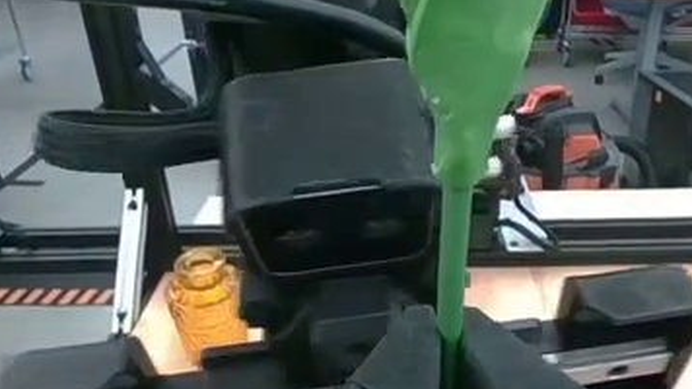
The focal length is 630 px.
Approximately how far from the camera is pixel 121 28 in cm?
61.9

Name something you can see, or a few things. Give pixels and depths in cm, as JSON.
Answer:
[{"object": "thin green stem", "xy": [444, 238], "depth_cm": 9.1}]

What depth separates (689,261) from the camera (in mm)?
683

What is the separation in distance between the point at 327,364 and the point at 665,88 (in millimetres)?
2446

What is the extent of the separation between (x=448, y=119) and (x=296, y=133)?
63 millimetres

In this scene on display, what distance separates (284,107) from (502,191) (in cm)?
59.1

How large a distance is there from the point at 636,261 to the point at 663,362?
0.58 metres

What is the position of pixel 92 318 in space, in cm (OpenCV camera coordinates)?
(-81.7, 40.2, 207.6)

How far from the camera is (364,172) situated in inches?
5.31

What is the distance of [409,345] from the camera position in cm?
8.5

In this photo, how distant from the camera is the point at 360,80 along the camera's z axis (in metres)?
0.15

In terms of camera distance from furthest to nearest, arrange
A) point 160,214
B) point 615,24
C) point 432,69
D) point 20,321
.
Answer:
point 615,24, point 20,321, point 160,214, point 432,69

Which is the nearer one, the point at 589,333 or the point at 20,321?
the point at 589,333

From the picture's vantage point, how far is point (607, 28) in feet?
13.57

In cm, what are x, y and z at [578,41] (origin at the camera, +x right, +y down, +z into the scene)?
(162.0, -105.9, 430.6)

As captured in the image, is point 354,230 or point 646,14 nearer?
point 354,230

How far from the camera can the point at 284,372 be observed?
0.16m

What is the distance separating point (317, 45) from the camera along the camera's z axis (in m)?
0.19
